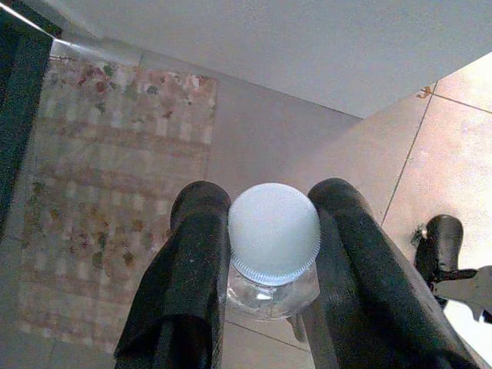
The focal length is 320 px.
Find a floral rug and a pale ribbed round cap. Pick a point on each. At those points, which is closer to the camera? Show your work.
Floral rug: at (121, 134), depth ≈ 67.7 cm
Pale ribbed round cap: at (274, 221), depth ≈ 8.4 cm
Comparison: 8.4 < 67.7
Closer: pale ribbed round cap
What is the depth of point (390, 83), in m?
0.400
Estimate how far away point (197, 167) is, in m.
0.672
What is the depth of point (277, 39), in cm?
37.3
